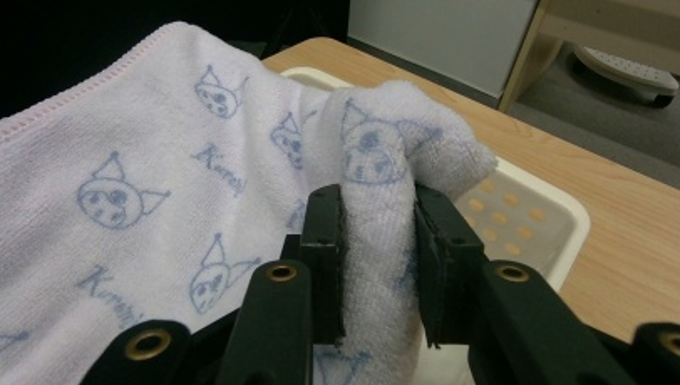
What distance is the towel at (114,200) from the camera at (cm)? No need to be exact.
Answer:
11
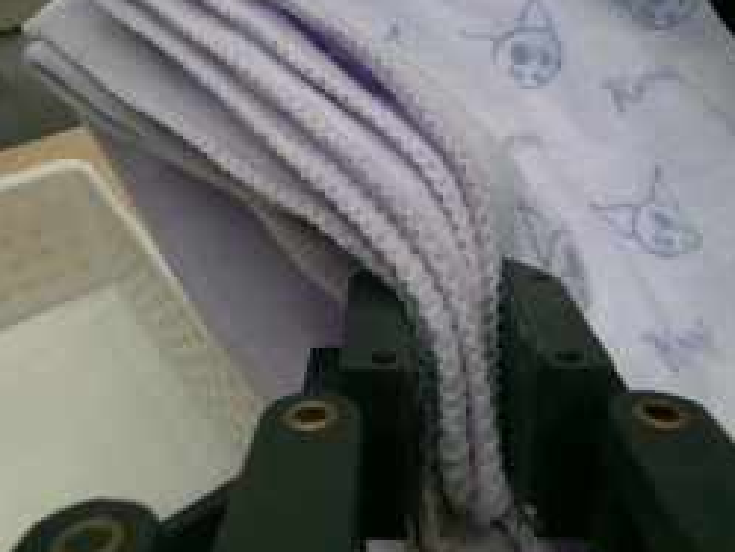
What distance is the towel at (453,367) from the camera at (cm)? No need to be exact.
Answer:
9
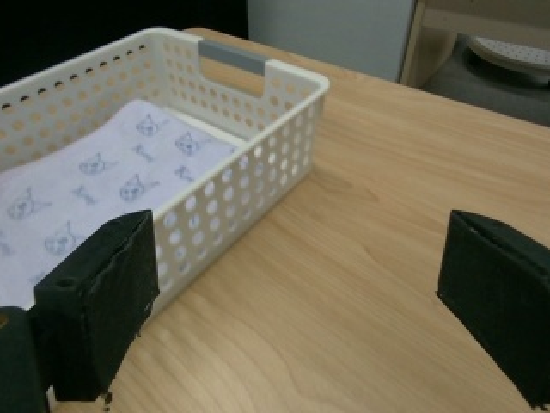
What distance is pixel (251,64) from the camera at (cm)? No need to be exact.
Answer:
31
